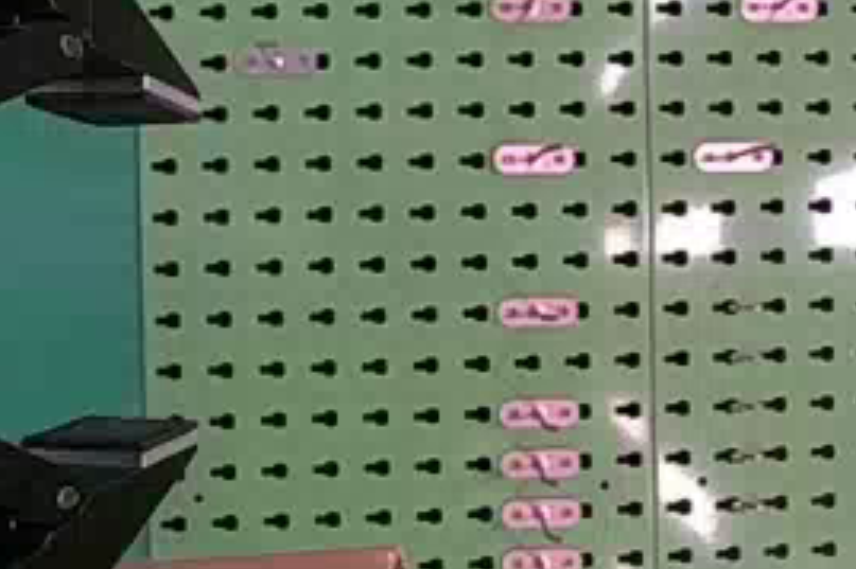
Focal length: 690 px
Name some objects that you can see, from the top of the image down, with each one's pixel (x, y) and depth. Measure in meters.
- purple pegboard hook: [259, 58], 0.733 m
- pink pegboard hook: [711, 157], 0.754 m
- pink pegboard hook: [539, 160], 0.745 m
- pink pegboard hook: [536, 313], 0.748 m
- pink pegboard hook: [517, 414], 0.749 m
- pink pegboard hook: [555, 465], 0.751 m
- pink pegboard hook: [561, 513], 0.752 m

